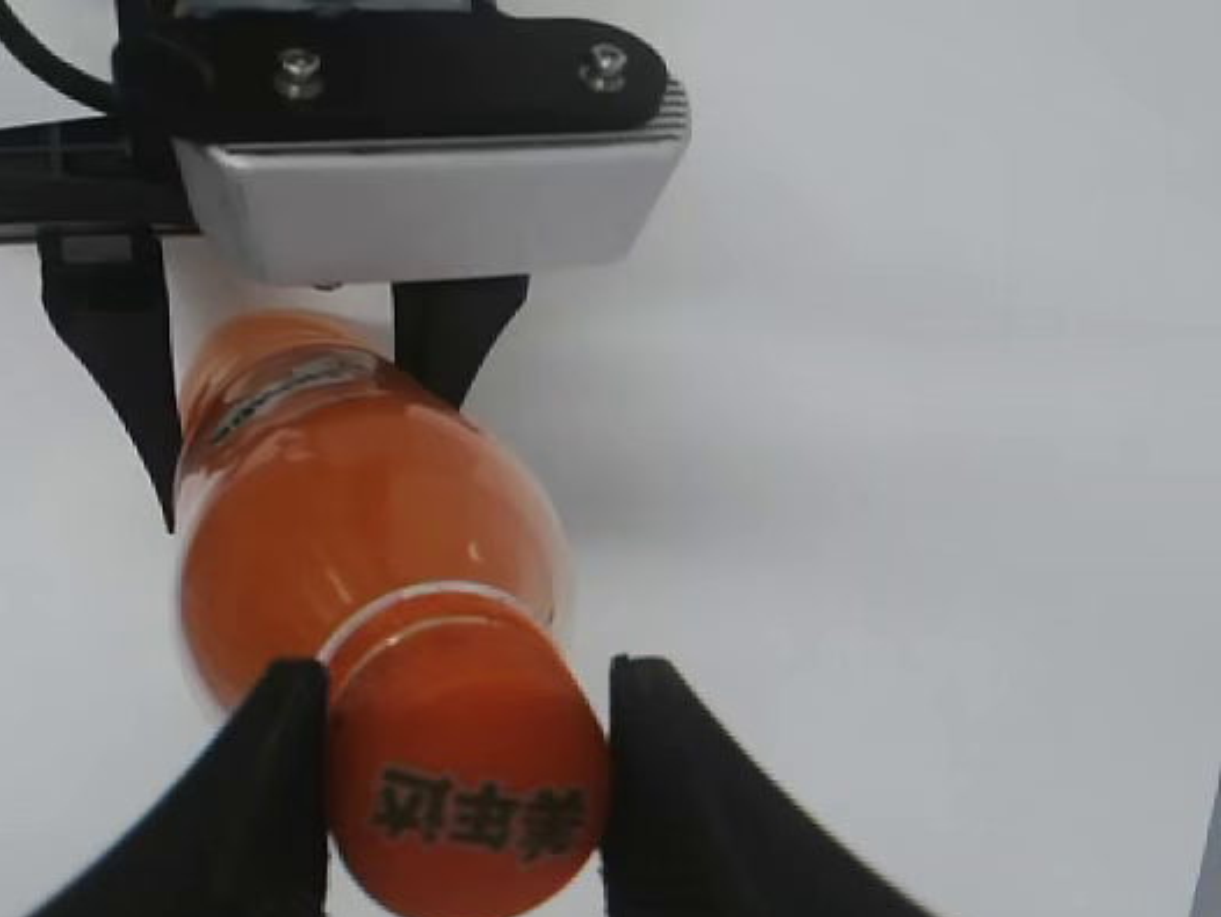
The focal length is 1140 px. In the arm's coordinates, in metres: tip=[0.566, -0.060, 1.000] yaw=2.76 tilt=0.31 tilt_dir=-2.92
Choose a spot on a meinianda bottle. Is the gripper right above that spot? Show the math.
Meinianda bottle: at (344, 518)
Where the gripper would land: (472, 753)
Offset right in the picture ≈ -0.009 m
Offset up in the picture ≈ 0.019 m
Picture right, in the arm's axes = (cos(yaw), sin(yaw)) = (cos(2.76), sin(2.76)) = (-0.928, 0.372)
Picture up, in the arm's axes = (-sin(yaw), cos(yaw)) = (-0.372, -0.928)
Move = offset right × picture right + offset up × picture up = -0.009 × (-0.928, 0.372) + 0.019 × (-0.372, -0.928) = (0.001, -0.021) m
New position = tip + move = (0.566, -0.060) + (0.001, -0.021) = (0.567, -0.081) m
Distance to move = √(0.001² + (-0.021)²) = 0.021 m
Lined up (within 0.02 m)? 0.021 ≥ 0.02, so no
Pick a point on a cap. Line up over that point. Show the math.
Cap: at (460, 797)
Where the gripper would land: (472, 753)
Offset right in the picture ≈ -0.005 m
Offset up in the picture ≈ 0.002 m
Picture right, in the arm's axes = (cos(yaw), sin(yaw)) = (cos(2.76), sin(2.76)) = (-0.928, 0.372)
Picture up, in the arm's axes = (-sin(yaw), cos(yaw)) = (-0.372, -0.928)
Move = offset right × picture right + offset up × picture up = -0.005 × (-0.928, 0.372) + 0.002 × (-0.372, -0.928) = (0.004, -0.004) m
New position = tip + move = (0.566, -0.060) + (0.004, -0.004) = (0.570, -0.064) m
Distance to move = √(0.004² + (-0.004)²) = 0.006 m
Already lined up (within 0.02 m)? 0.006 < 0.02, so yes
